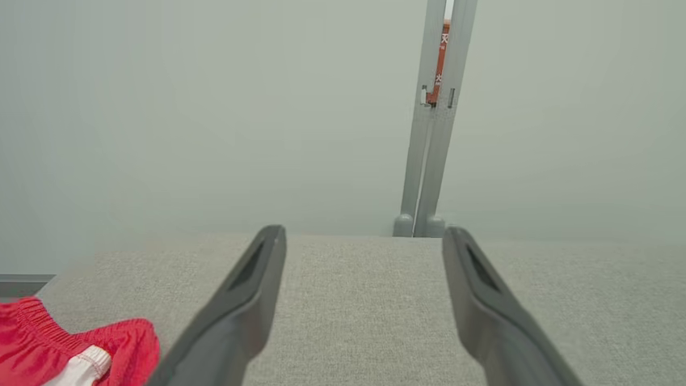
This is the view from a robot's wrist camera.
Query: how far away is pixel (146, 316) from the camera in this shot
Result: 36.0cm
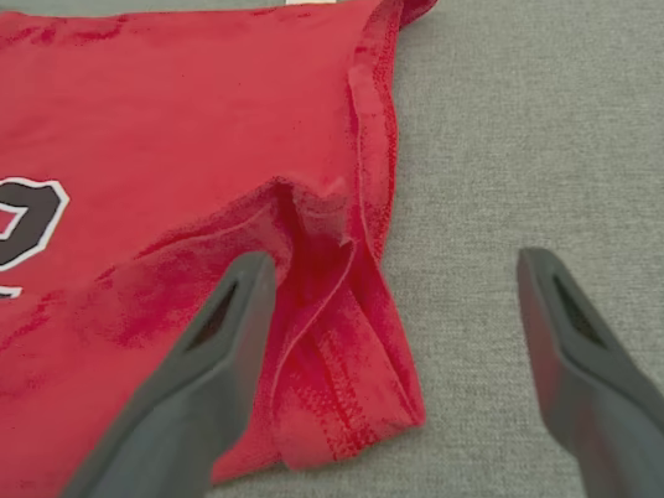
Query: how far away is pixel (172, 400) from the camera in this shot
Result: 7.8cm
